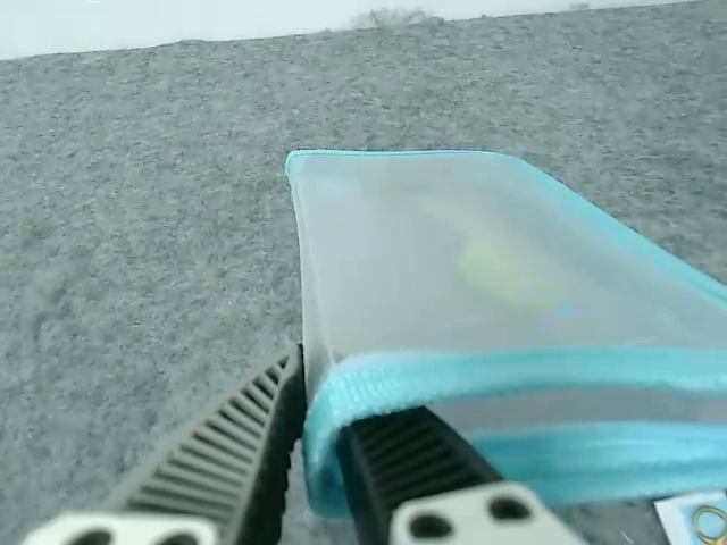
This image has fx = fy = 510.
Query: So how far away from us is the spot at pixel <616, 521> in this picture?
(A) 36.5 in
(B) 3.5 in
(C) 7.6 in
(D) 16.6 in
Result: C
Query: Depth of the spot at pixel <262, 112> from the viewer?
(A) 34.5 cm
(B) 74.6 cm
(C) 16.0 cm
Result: A
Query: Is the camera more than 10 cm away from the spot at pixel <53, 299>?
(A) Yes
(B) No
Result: A
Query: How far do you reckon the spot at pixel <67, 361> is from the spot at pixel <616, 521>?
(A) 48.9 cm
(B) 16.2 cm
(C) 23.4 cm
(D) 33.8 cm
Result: C
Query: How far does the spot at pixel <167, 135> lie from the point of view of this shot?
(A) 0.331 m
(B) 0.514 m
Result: A
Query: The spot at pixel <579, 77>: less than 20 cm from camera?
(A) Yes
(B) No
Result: B
